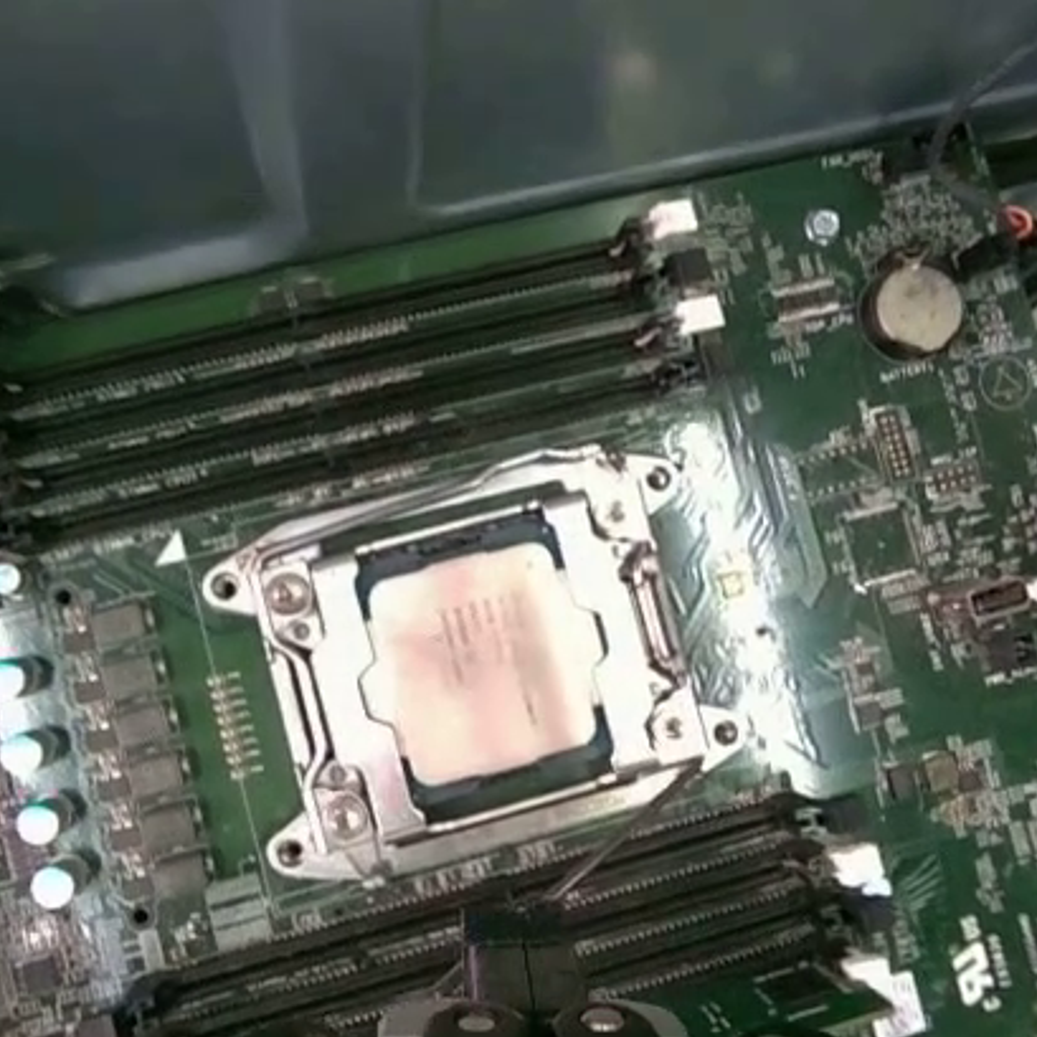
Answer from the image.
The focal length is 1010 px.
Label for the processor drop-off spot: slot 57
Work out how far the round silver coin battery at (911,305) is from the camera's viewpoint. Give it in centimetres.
21.9 cm
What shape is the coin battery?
It is round and flat, like a disc.
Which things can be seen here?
A green circuit board, a processor in a metal frame, memory slots, a coin battery, capacitors and part of a gripper.
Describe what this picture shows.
A close view from above of a green computer motherboard with a processor in a metal socket frame, long dark memory slots on two sides of it, and the tip of a gripper at the bottom edge.
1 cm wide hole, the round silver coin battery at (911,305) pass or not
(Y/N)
N
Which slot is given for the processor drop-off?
Slot 57
